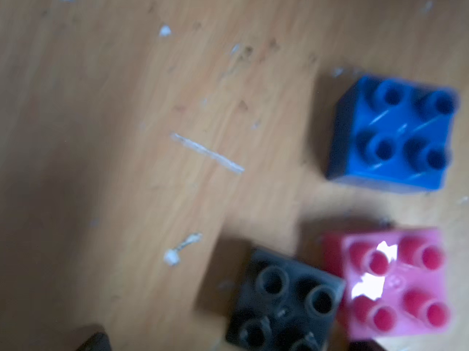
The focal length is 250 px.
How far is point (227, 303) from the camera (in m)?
0.10
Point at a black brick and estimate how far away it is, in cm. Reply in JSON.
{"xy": [282, 309], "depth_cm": 8.0}
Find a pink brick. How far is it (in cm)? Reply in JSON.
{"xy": [396, 283], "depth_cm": 8.0}
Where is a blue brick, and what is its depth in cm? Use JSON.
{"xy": [391, 132], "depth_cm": 8.0}
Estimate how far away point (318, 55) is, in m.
0.10
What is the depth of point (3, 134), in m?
0.10
